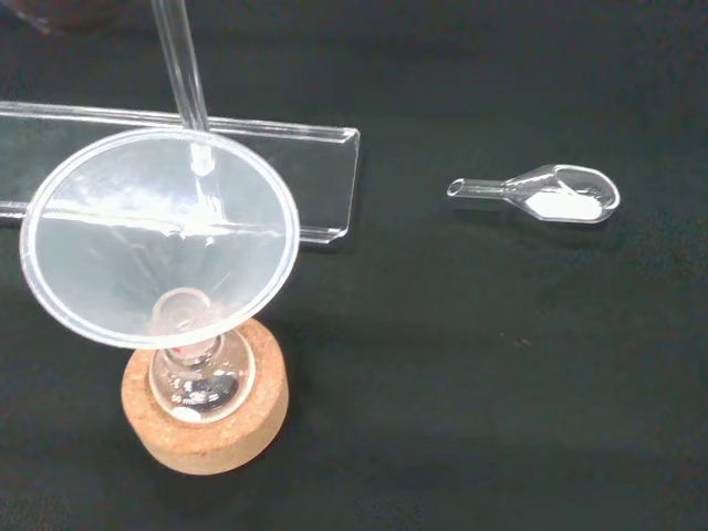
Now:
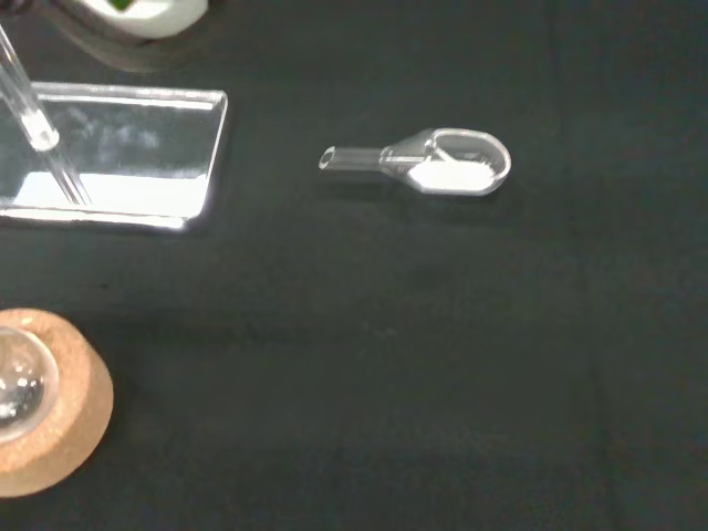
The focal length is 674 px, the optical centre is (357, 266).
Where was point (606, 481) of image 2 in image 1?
out of view
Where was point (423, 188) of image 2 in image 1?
[540, 216]
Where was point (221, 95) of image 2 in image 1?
[354, 131]
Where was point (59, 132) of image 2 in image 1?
[215, 160]
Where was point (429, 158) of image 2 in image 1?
[545, 190]
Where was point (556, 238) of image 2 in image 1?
[662, 264]
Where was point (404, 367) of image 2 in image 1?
[538, 372]
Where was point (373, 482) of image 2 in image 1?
[522, 470]
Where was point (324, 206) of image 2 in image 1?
[452, 230]
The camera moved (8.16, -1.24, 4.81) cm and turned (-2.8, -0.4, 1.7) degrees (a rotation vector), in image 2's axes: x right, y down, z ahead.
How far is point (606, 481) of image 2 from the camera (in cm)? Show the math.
Match in image 1: out of view, so can't triangulate
Depth ≈ 30.1 cm
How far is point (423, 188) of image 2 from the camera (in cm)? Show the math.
Match in image 1: (540, 216)
Lens distortion: small
Corrected for the turn = (540, 216) rotated by (2.8, 0.4, -1.7) degrees = (544, 177)
Disparity in x = 544 − 423 = 121 px
Pixels from centre = 544 − 357 = 187 px
Depth = (focal length × move right − pixels from centre × move ahead) / disparity = (674 × 8.16 − 187 × 4.81) / 121 = (5499.84 − 899.47) / 121 = 4600.37 / 121 = 38.0 cm
